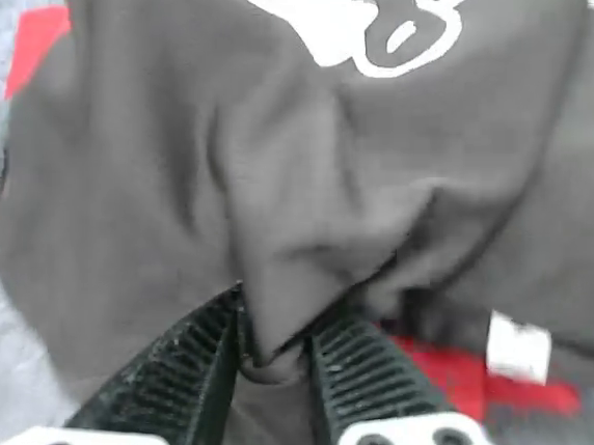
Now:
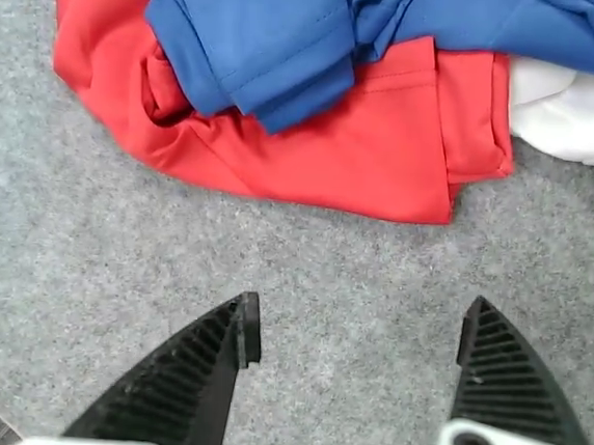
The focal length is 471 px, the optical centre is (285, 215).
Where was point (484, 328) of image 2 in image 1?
on the gripper
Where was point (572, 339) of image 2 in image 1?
out of view
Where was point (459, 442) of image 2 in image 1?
on the gripper
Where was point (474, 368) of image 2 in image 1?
on the gripper
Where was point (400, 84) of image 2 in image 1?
hidden
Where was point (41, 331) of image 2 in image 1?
out of view
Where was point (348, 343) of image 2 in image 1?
out of view
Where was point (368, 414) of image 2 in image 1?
out of view
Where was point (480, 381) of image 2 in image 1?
on the gripper
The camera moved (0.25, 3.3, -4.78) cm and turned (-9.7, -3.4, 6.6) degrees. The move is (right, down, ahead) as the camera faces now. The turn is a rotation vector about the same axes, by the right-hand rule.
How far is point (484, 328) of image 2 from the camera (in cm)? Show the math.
Same point in image 1: it moves with the camera, so can't triangulate
Depth by eye ≈ 10.8 cm
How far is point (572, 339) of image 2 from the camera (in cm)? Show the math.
Same point in image 1: out of view, so can't triangulate
Depth by eye ≈ 21.5 cm
